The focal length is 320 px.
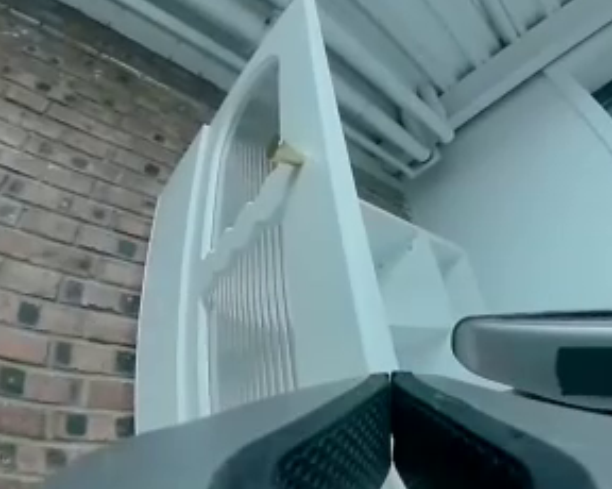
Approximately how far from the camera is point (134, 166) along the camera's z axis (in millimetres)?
761

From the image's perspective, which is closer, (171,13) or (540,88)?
(171,13)

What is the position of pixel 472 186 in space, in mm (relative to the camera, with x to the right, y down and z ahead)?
(821, -291, 1429)

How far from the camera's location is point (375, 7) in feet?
3.836

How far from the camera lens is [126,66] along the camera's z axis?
863mm

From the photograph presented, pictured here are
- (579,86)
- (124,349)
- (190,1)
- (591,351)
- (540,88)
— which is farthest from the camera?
(540,88)

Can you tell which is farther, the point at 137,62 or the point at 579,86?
the point at 579,86

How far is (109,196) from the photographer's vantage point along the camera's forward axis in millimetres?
688

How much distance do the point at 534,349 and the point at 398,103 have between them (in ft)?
4.142

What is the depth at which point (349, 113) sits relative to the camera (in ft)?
4.024

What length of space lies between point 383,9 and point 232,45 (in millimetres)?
713

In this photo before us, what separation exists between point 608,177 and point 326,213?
55.34 inches

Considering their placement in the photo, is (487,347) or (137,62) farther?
(137,62)

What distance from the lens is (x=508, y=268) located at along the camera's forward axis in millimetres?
1204

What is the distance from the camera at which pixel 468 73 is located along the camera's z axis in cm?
144.3

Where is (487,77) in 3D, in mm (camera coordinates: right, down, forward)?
(907, -873, 1348)

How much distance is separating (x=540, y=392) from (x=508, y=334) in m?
0.025

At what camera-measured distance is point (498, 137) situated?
4.465ft

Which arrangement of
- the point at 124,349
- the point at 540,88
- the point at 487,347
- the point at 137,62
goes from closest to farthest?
the point at 487,347, the point at 124,349, the point at 137,62, the point at 540,88

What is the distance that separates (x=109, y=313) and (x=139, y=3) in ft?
2.839

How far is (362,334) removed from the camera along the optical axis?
14.3 cm

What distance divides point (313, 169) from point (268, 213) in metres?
0.051

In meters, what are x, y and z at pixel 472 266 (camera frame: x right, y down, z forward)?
(0.762, 0.112, 1.345)
